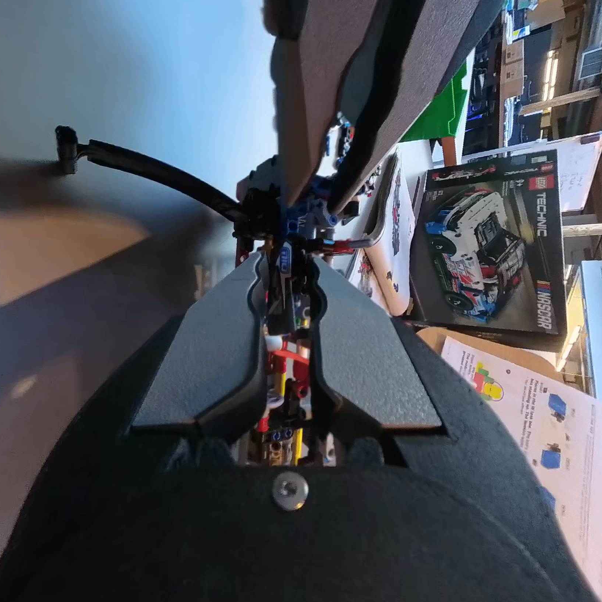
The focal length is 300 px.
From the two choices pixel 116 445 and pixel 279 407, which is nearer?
pixel 116 445

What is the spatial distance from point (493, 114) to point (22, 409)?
3.80 metres

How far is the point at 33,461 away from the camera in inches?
5.50

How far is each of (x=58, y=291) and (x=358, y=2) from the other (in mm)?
174

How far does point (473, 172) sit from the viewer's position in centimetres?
72.7

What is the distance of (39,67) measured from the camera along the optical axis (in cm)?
12.8

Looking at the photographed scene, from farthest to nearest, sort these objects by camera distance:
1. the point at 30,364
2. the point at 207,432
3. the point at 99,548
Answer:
the point at 30,364, the point at 207,432, the point at 99,548

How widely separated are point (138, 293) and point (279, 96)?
13.5 centimetres

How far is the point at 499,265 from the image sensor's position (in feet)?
1.93

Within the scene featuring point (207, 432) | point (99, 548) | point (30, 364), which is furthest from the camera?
point (30, 364)

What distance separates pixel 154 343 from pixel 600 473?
0.64 m

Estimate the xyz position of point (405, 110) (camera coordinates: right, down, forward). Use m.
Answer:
(0.044, -0.081, 0.122)

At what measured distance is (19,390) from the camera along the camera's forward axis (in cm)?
13.3

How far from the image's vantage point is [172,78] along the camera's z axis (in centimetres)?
18.2

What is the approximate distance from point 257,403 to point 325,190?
0.11 m

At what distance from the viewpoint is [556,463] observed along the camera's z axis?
1.471 feet

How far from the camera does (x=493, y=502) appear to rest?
2.17 inches

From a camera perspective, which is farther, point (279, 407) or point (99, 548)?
point (279, 407)

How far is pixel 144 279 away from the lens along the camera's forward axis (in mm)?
178

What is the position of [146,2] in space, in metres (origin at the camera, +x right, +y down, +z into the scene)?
(-0.093, -0.180, 0.164)

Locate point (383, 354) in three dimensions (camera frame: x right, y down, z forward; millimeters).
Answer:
(22, 15, 83)

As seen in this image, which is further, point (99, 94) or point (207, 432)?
point (99, 94)

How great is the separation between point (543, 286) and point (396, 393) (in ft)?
2.00
